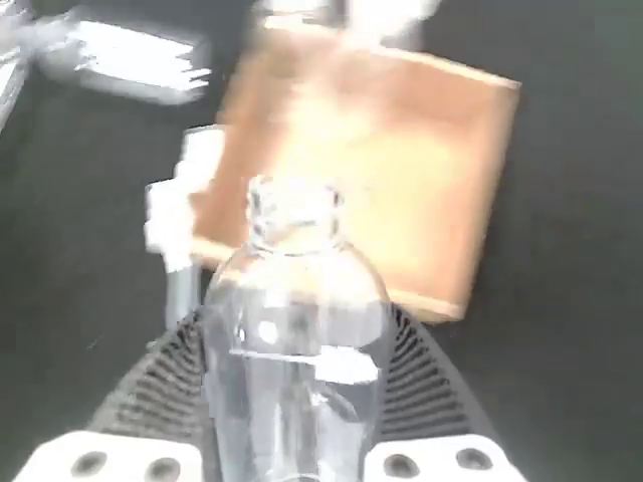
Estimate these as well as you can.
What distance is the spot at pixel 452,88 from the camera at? That's 11.2in.
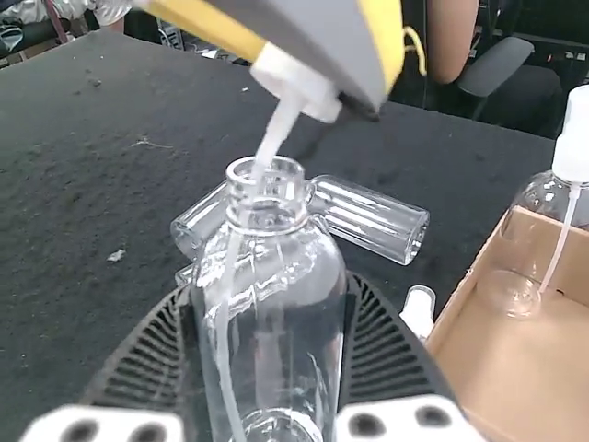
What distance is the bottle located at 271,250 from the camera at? That's 4.2in.
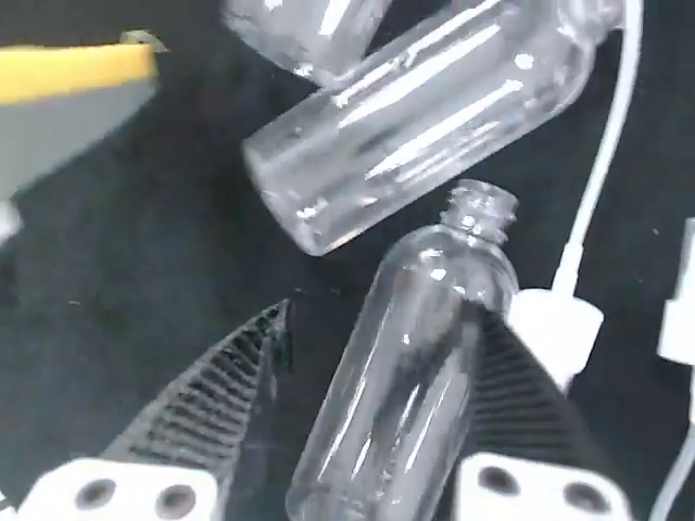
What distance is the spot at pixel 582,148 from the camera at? That's 5.8in.
